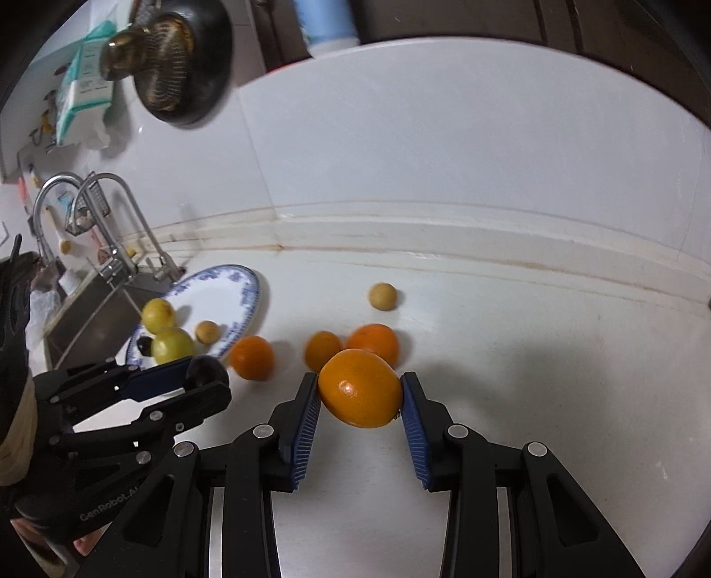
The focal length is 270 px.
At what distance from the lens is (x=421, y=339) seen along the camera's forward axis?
0.230 meters

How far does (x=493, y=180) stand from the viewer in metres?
0.236

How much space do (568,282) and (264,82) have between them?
0.417m

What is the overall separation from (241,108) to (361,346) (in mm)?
322

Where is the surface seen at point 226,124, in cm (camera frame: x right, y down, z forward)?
(-17.9, -24.2, 27.7)

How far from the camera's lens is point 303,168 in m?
0.302

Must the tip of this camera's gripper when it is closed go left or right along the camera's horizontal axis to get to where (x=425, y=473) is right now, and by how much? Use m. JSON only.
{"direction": "right", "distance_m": 0.018}

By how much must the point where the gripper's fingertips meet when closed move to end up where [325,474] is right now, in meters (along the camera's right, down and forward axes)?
(-0.025, 0.078, 0.031)

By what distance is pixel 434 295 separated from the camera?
26.6 centimetres

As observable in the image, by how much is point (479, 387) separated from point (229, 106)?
16.40 inches

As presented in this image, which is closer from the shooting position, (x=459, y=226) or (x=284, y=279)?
(x=459, y=226)

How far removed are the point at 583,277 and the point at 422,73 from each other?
28.0 centimetres

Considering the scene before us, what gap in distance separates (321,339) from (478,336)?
0.438ft

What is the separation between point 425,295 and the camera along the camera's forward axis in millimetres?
268

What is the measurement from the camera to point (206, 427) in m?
0.195

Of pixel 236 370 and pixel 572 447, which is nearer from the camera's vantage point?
pixel 572 447

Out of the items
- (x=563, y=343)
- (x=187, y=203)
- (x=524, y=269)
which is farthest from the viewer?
(x=187, y=203)

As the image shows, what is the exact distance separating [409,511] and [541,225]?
29.3 cm

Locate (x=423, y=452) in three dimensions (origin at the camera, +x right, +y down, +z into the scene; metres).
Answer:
(0.019, 0.045, 0.074)

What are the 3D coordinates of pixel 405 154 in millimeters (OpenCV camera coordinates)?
(47, -156, 252)

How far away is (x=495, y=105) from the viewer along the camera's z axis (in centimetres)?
18.0

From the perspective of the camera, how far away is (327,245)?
1.174 feet

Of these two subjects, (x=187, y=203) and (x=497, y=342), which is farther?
(x=187, y=203)

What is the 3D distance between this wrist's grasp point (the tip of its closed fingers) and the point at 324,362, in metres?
0.083

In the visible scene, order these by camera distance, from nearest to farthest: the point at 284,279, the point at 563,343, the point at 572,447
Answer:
the point at 572,447
the point at 563,343
the point at 284,279

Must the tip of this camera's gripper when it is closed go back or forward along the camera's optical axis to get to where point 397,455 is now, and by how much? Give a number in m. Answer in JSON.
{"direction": "forward", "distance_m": 0.034}

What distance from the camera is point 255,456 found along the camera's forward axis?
0.064 metres
